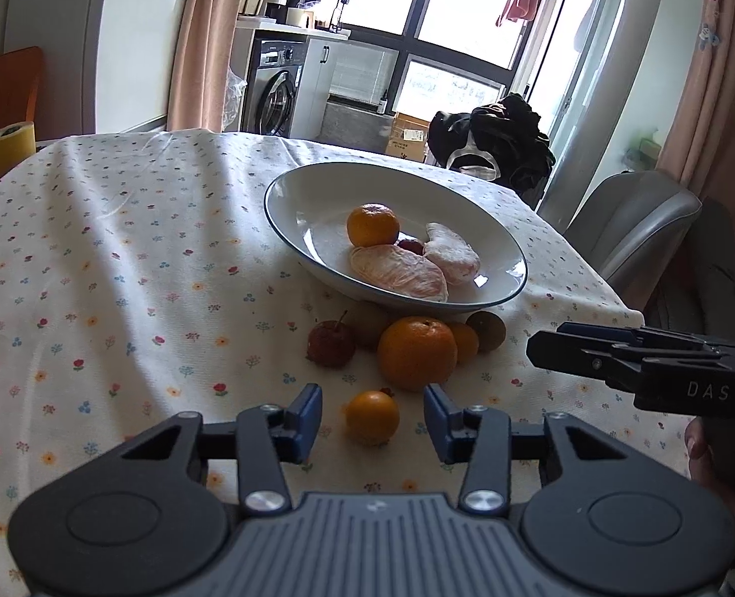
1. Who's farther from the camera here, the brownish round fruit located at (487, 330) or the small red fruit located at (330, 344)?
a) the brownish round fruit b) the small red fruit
a
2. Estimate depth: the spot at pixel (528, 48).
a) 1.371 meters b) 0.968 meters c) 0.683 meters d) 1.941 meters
d
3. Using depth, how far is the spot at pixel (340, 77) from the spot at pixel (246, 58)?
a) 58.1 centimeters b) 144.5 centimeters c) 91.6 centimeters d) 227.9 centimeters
b
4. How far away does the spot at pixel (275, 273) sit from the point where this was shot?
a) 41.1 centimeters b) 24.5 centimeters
b
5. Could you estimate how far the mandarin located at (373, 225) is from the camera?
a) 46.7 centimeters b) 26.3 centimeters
b
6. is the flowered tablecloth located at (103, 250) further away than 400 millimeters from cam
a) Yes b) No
b
